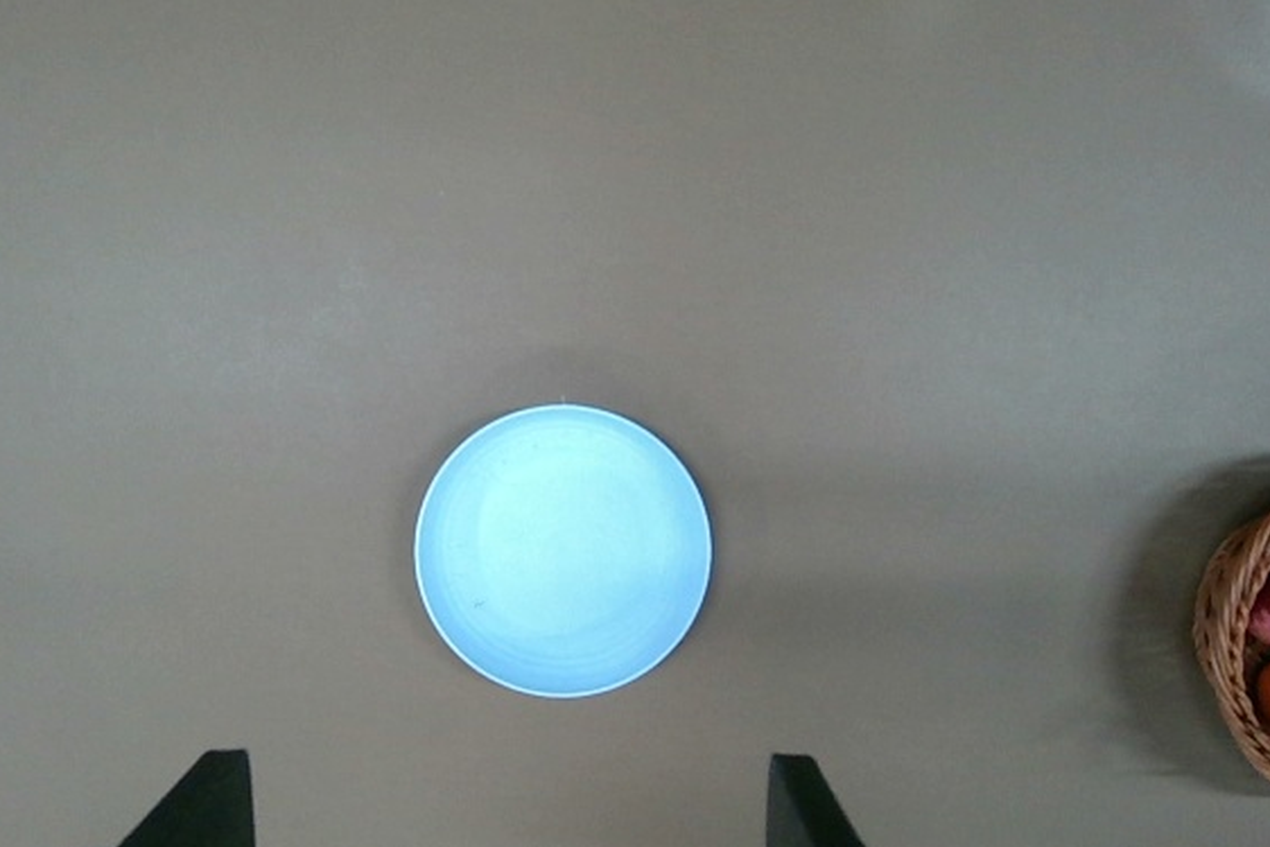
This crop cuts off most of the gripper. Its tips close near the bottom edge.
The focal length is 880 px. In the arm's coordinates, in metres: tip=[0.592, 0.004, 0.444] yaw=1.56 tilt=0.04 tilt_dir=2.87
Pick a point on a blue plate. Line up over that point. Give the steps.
Blue plate: pixel (566, 549)
Where the gripper would land: (545, 532)
Gap right in the image ~ 0.014 m
Gap up in the image ~ -0.013 m
Image right, in the arm's axes = (cos(yaw), sin(yaw)) = (cos(1.56), sin(1.56)) = (0.011, 1.000)
Image up, in the arm's axes = (-sin(yaw), cos(yaw)) = (-1.000, 0.011)
Move = gap right * image right + gap up * image up = 0.014 * (0.011, 1.000) + (-0.013) * (-1.000, 0.011) = (0.013, 0.014) m
Target = tip + move = (0.592, 0.004) + (0.013, 0.014) = (0.605, 0.018) m
Distance to move = sqrt(0.013**2 + 0.014**2) = 0.019 m
Lined up before moving (within 0.02 m)? 0.019 < 0.02, so yes
